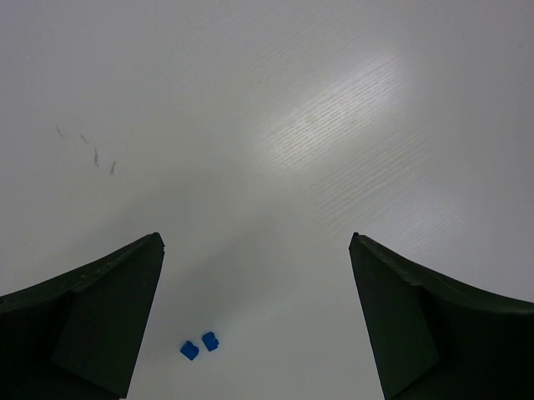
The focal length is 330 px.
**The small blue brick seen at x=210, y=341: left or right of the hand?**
Easy: left.

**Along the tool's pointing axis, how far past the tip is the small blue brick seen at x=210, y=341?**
1.9 centimeters along the approach axis.

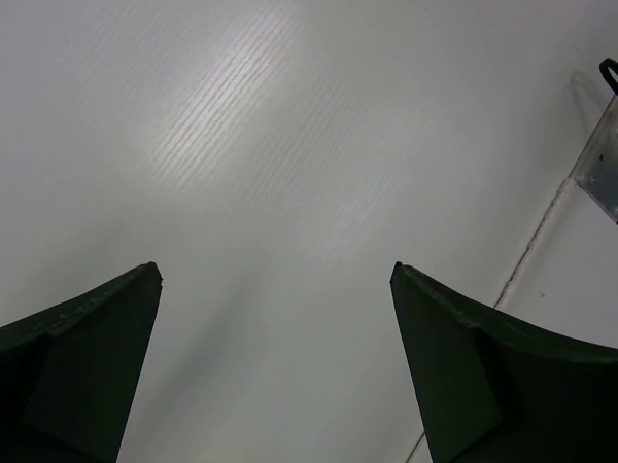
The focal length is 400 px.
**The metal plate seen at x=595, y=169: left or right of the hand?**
Easy: right.

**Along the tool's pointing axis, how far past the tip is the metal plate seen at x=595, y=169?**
23.6 centimeters along the approach axis.

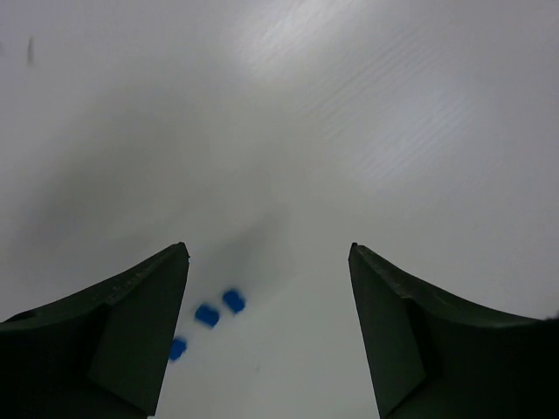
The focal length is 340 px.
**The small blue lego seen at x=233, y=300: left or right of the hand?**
Easy: left.

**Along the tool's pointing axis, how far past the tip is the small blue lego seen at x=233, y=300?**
2.8 centimeters along the approach axis.

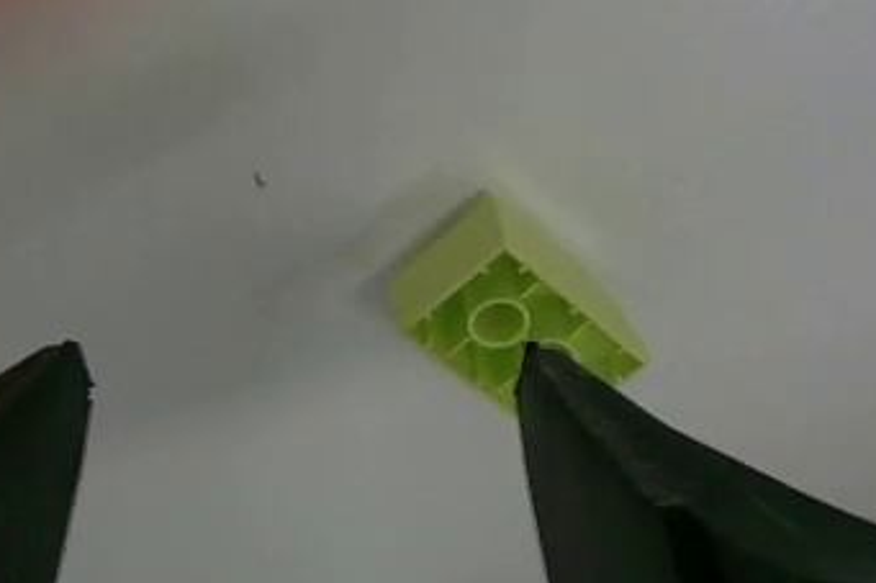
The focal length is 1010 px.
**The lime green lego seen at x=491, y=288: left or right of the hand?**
Easy: right.

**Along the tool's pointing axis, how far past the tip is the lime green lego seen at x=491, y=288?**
4.3 centimeters along the approach axis.

